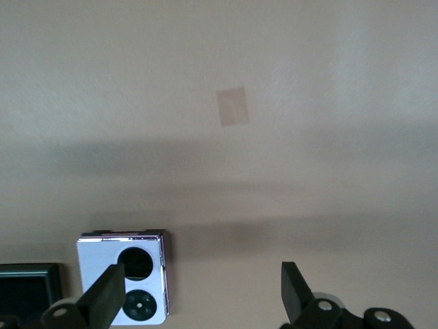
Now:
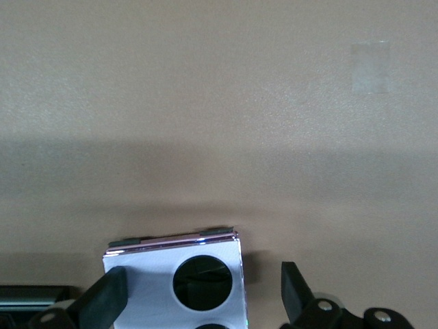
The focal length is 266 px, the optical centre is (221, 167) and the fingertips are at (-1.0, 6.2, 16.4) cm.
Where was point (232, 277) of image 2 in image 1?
[153, 261]
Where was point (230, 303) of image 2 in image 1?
[152, 278]
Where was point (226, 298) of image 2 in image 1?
[149, 275]
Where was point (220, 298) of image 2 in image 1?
[145, 274]
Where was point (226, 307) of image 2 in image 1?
[149, 280]
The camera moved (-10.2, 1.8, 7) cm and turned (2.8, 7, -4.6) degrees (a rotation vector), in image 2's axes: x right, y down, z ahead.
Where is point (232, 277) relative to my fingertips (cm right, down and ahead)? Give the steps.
Match in image 1: (153, 261)
Lens distortion: small
With the camera's turn undone = (153, 261) rotated by (-2.8, -7, 4.6) degrees = (107, 273)
Shift in x = 107 - 232 = -125 px
Pixels from centre = 107 - 221 = -114 px
Depth = (focal length * move right - pixels from centre * move ahead) / shift = (266 * (-10.2) - (-114) * 7) / (-125) = (-2713.2 - (-798)) / (-125) = -1915.2 / (-125) = 15.3 cm
Right of the camera = (x - centre x) * depth / focal length = (232 - 221) * 15.3 / 266 = 0.6 cm
Down from the camera = (y - centre y) * depth / focal length = (277 - 167) * 15.3 / 266 = 6.3 cm
From the fingertips = (right, down, depth) - fingertips = (0.6, 6.3, 15.3) - (-1.0, 6.2, 16.4) = (1.6, 0.1, -1.1) cm
Between the fingers? yes
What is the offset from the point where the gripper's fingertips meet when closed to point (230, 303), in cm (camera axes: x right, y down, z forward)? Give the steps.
Match in image 1: (152, 278)
Lens distortion: small
With the camera's turn undone = (152, 278) rotated by (-2.8, -7, 4.6) degrees = (104, 291)
Shift in x = 104 - 230 = -126 px
Pixels from centre = 104 - 221 = -117 px
Depth = (focal length * move right - pixels from centre * move ahead) / shift = (266 * (-10.2) - (-117) * 7) / (-126) = (-2713.2 - (-819)) / (-126) = -1894.2 / (-126) = 15.0 cm
Right of the camera = (x - centre x) * depth / focal length = (230 - 221) * 15.0 / 266 = 0.5 cm
Down from the camera = (y - centre y) * depth / focal length = (303 - 167) * 15.0 / 266 = 7.7 cm
From the fingertips = (right, down, depth) - fingertips = (0.5, 7.7, 15.0) - (-1.0, 6.2, 16.4) = (1.5, 1.5, -1.4) cm
Between the fingers? maybe
